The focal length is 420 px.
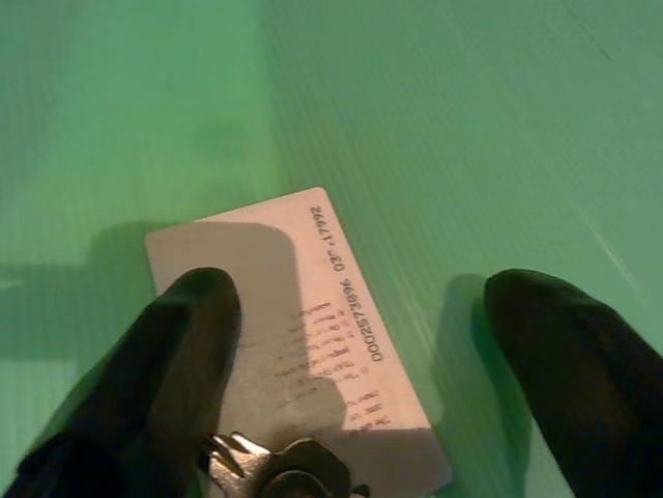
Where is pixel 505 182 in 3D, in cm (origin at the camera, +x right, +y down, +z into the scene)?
(5.0, -2.0, 12.3)

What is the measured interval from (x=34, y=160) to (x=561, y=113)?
0.510 feet

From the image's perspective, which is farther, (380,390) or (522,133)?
(522,133)

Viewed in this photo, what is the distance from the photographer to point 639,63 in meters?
0.15

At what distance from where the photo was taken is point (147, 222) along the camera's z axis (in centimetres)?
10.9

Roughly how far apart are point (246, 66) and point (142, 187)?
4.9 centimetres

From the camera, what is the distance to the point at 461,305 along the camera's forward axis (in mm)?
109

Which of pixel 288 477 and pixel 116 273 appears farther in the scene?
pixel 116 273

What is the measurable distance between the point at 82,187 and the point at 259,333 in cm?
6.1

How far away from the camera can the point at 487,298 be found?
0.11 meters

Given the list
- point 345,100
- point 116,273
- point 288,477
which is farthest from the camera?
point 345,100

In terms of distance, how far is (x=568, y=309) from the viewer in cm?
7.8

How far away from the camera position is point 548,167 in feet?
0.41

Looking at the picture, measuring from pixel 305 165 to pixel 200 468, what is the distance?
0.258ft

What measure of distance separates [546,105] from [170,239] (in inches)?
4.81

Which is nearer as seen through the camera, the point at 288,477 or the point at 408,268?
the point at 288,477

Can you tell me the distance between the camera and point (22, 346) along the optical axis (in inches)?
3.78

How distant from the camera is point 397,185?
0.12m

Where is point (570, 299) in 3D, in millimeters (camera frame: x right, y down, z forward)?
(46, 10, 82)

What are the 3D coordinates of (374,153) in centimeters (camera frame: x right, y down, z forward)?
(1.2, -2.8, 12.3)

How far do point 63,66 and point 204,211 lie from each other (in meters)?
0.06

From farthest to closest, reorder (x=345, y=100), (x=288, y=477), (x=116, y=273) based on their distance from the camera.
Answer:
(x=345, y=100), (x=116, y=273), (x=288, y=477)

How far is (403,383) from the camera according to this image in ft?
0.32
